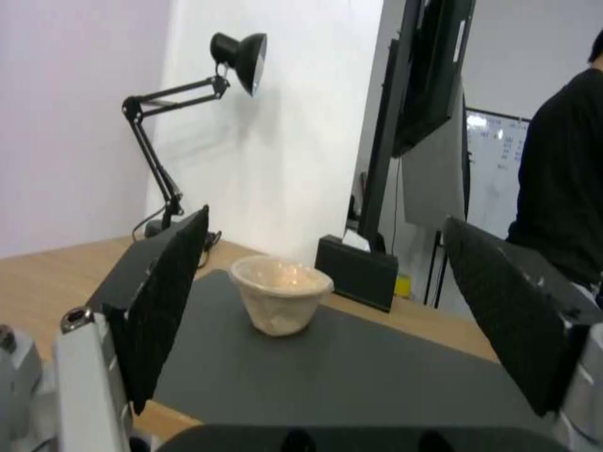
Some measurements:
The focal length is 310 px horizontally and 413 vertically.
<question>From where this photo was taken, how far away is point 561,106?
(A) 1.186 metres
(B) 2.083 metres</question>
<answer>(A)</answer>
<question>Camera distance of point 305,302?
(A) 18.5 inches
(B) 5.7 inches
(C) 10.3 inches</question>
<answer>(A)</answer>
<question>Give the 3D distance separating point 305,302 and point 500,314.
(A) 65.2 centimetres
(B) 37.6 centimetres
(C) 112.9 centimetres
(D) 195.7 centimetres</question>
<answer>(B)</answer>
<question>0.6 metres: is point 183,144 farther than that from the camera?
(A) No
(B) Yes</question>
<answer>(B)</answer>
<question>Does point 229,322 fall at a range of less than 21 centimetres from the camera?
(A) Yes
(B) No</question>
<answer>(B)</answer>
